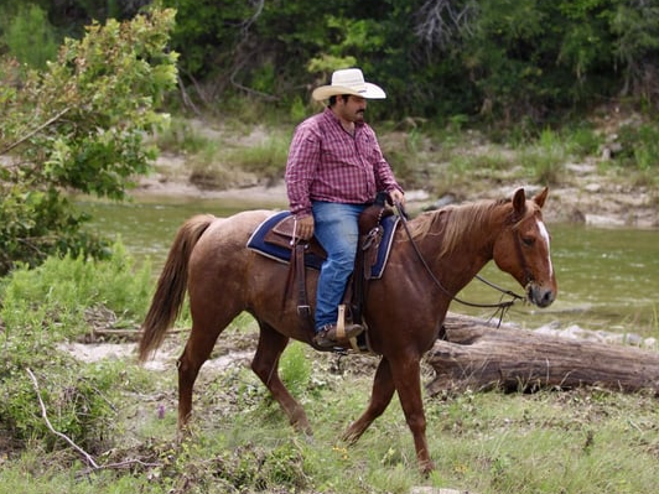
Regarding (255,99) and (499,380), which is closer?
(499,380)

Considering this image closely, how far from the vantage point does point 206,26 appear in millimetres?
59358

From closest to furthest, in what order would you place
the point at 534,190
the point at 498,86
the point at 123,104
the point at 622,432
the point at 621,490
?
the point at 621,490, the point at 622,432, the point at 123,104, the point at 534,190, the point at 498,86

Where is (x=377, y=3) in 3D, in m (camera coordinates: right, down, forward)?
(1.29, -6.59, 57.62)

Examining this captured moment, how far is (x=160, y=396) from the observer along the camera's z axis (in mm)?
15442

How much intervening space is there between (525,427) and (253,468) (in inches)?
133

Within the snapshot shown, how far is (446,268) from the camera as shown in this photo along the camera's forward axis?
1297cm

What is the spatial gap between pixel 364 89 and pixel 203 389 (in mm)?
3648

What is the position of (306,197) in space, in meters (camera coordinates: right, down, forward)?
(-0.14, -0.30, 12.94)

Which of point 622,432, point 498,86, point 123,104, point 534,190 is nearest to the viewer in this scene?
point 622,432

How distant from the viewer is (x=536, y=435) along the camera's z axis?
13.9 meters

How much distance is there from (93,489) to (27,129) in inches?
440

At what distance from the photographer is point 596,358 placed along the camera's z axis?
56.1 feet

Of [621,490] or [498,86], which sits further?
[498,86]

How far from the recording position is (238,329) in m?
20.2

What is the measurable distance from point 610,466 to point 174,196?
34.7 meters

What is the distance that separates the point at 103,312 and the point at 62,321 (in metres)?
4.45

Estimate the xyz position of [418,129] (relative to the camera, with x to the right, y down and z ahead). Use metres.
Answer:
(2.21, -2.94, 53.32)

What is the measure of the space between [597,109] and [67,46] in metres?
33.0

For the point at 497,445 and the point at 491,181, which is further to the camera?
the point at 491,181

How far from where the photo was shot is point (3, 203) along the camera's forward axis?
2137 centimetres

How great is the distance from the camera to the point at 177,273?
48.0ft

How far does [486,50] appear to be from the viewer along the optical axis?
5414cm
